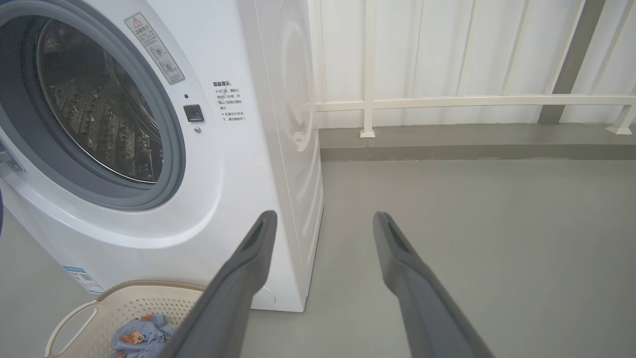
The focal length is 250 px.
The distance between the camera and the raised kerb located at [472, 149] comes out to 40.5 inches.
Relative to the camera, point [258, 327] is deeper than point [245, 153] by 8.6 inches.
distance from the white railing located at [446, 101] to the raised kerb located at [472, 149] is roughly 9.3 inches
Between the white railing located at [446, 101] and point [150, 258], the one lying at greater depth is the white railing located at [446, 101].
